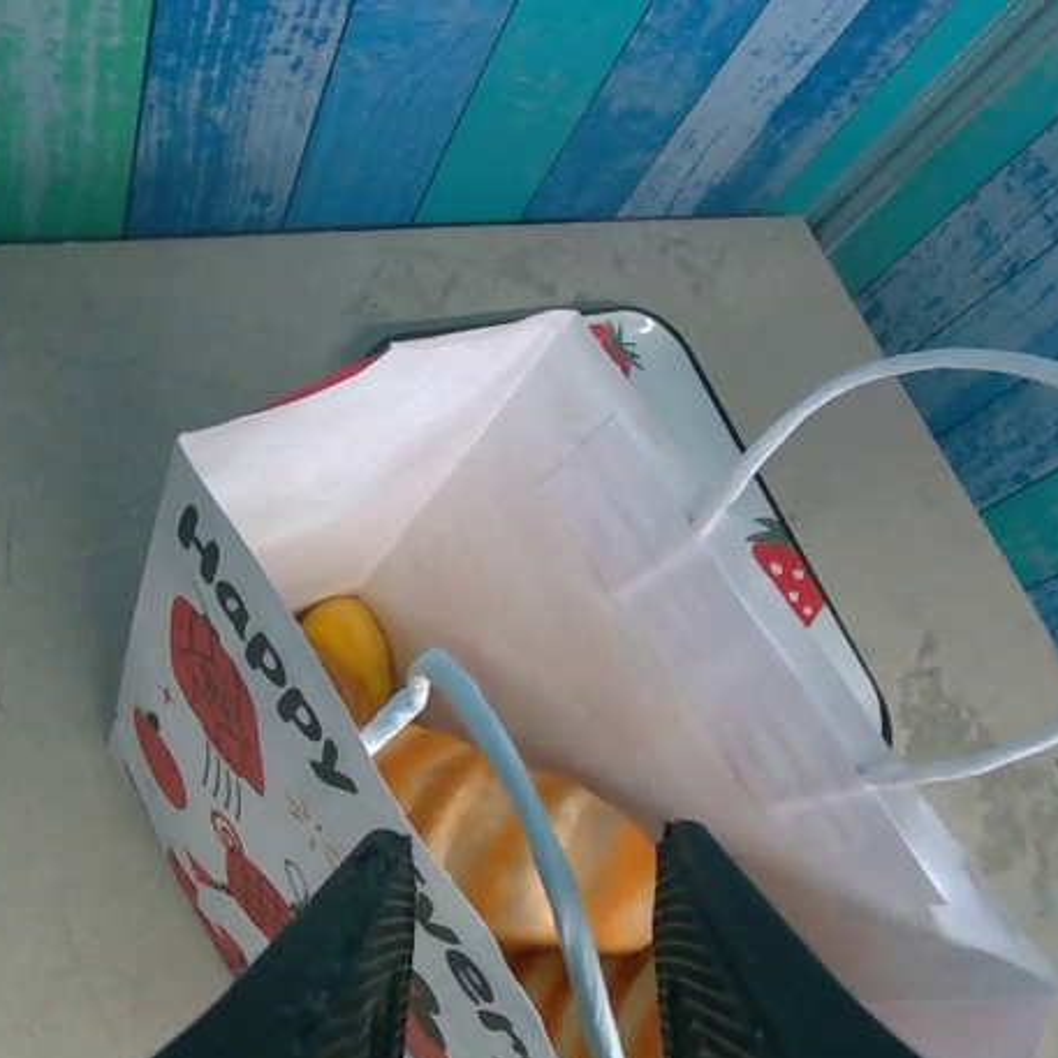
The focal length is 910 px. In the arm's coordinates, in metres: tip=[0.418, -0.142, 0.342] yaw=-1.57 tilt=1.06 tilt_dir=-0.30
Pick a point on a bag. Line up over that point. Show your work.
Bag: at (487, 487)
Going straight down, the gripper lands at: (152, 1008)
Error right in the picture ≈ 0.053 m
Error up in the picture ≈ 0.146 m
Picture right, in the arm's axes = (cos(yaw), sin(yaw)) = (cos(-1.57), sin(-1.57)) = (0.001, -1.000)
Picture up, in the arm's axes = (-sin(yaw), cos(yaw)) = (1.000, 0.001)
Move = error right × picture right + error up × picture up = 0.053 × (0.001, -1.000) + 0.146 × (1.000, 0.001) = (0.146, -0.053) m
Goal = tip + move = (0.418, -0.142) + (0.146, -0.053) = (0.564, -0.195) m
Length of the move = √(0.146² + (-0.053)²) = 0.155 m
Lined up to begin with (within 0.02 m)? 0.155 ≥ 0.02, so no
